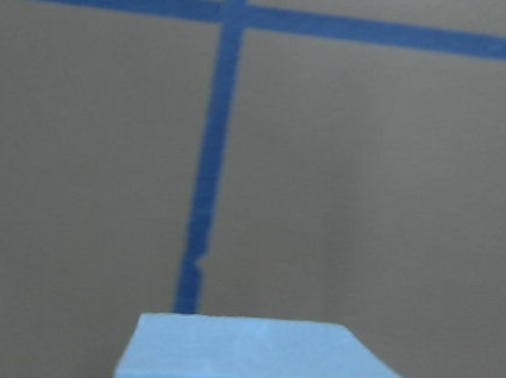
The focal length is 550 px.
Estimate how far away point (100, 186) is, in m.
0.224
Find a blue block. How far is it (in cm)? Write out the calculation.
Position in the image: (189, 366)
Endpoints: (117, 366), (386, 366)
Size in the image = 386 - 117 = 269 px
True size ≈ 6.3 cm
Distance from the camera = focal length * true size / size in the image = 550 * 6.3 / 269 = 12.9 cm
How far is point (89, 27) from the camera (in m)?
0.231
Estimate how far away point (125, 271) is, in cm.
22.0
